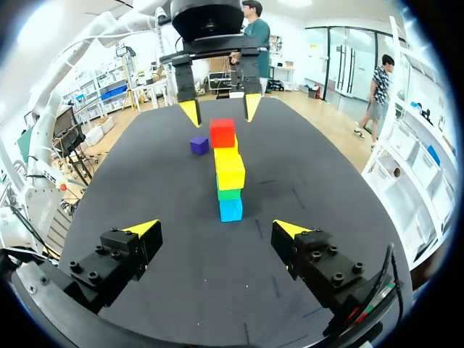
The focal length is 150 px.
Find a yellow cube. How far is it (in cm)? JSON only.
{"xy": [229, 166], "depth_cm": 17.2}
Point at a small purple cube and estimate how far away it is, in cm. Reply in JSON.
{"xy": [199, 144], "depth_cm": 32.4}
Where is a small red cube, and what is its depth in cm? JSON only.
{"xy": [221, 130], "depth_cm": 18.4}
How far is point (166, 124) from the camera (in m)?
0.492
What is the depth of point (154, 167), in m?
0.319
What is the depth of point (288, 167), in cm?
29.7
